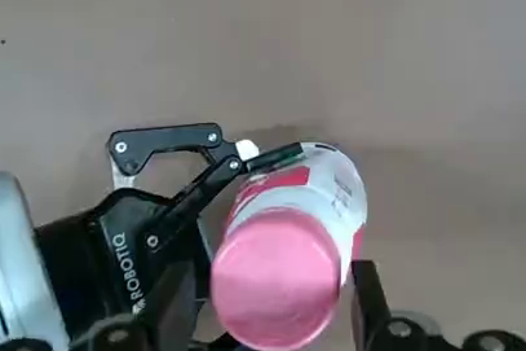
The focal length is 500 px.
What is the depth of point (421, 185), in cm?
34.0
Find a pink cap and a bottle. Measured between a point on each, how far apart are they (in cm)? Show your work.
Pink cap: at (277, 268), depth ≈ 14.5 cm
Bottle: at (291, 244), depth ≈ 14.6 cm
Gap in the image plane ≈ 0.8 cm
Depth gap = 14.6 − 14.5 = 0.1 cm
Total distance = √(gap in the image plane² + depth gap²) = √(0.8² + 0.1²) = 0.8 cm
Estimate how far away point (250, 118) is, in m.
0.35
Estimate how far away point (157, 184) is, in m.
0.35
